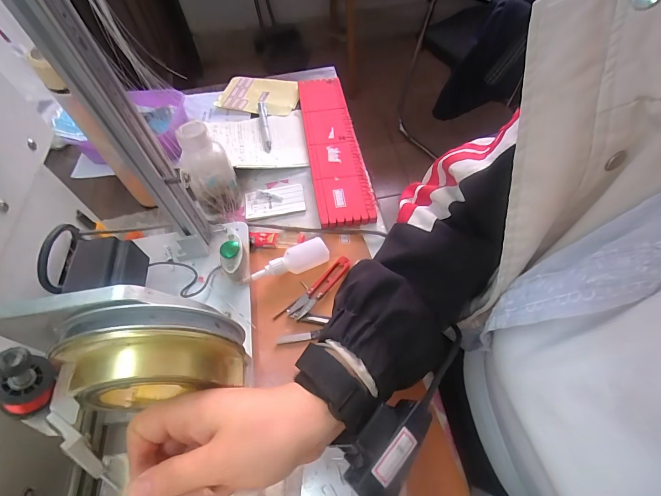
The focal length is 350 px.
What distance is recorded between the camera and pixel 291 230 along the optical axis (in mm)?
485

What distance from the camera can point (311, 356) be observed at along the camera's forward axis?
0.834ft

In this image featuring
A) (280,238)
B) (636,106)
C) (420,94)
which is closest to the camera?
(636,106)

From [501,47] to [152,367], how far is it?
108.9cm

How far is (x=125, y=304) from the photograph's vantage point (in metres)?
0.208

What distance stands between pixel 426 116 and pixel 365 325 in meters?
1.460

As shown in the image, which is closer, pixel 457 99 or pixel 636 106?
pixel 636 106

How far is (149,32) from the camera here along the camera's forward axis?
4.728 feet

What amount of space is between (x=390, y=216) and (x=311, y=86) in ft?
2.787

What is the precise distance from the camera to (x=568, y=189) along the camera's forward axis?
0.631 ft

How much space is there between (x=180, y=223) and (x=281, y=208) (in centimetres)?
15.1

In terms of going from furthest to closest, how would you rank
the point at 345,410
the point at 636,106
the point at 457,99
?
the point at 457,99 → the point at 345,410 → the point at 636,106

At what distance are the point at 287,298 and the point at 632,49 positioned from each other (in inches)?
14.55

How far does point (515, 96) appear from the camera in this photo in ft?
3.456

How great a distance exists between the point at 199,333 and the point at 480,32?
106.2 centimetres

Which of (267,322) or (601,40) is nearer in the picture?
(601,40)

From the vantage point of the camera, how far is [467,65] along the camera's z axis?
0.996 metres

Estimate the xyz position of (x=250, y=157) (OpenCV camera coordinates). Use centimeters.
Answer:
(-12.8, -14.5, 55.4)

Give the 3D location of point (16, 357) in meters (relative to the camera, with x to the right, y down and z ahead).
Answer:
(-0.159, 0.056, 0.175)

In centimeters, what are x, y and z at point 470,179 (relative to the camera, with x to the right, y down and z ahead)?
(10.7, -5.2, 26.5)

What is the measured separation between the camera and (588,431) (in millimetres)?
196

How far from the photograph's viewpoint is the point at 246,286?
425 mm

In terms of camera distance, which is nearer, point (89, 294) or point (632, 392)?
point (632, 392)
